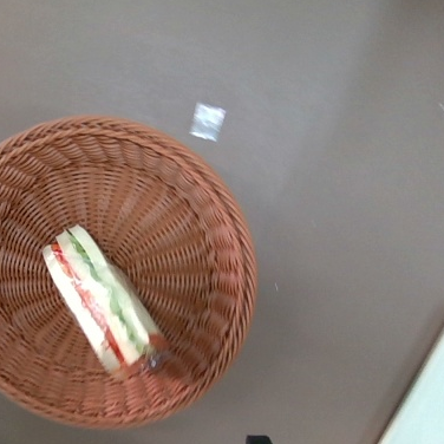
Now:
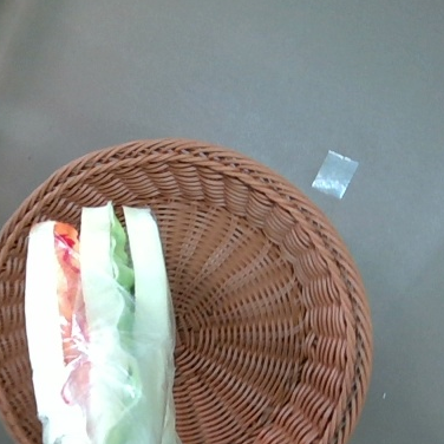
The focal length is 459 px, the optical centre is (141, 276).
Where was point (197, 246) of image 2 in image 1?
[110, 199]
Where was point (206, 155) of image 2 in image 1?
[100, 125]
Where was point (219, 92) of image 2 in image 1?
[101, 68]
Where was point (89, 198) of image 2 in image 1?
[13, 177]
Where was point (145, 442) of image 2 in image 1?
moved
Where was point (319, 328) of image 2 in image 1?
[216, 245]
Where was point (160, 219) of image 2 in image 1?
[75, 183]
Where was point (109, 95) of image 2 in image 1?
[9, 84]
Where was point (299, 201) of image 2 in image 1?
[179, 149]
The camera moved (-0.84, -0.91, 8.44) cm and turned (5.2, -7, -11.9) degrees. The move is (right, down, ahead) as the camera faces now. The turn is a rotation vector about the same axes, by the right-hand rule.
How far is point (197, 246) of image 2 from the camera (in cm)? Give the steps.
Same point in image 1: (110, 199)
Lens distortion: small
Corrected for the turn = (110, 199) rotated by (-5.2, 7, 11.9) degrees = (178, 242)
Disparity in x = 178 - 197 = -19 px
Pixels from centre = 178 - 141 = 37 px
Depth = (focal length * move right - pixels from centre * move ahead) / disparity = (459 * (-0.84) - 37 * 8.44) / (-19) = (-385.56 - 312.28) / (-19) = -697.84 / (-19) = 36.7 cm
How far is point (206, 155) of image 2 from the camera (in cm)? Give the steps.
Same point in image 1: (100, 125)
Lens distortion: small
Corrected for the turn = (100, 125) rotated by (-5.2, 7, 11.9) degrees = (183, 170)
Disparity in x = 183 - 206 = -23 px
Pixels from centre = 183 - 141 = 42 px
Depth = (focal length * move right - pixels from centre * move ahead) / disparity = (459 * (-0.84) - 42 * 8.44) / (-23) = (-385.56 - 354.48) / (-23) = -740.04 / (-23) = 32.2 cm
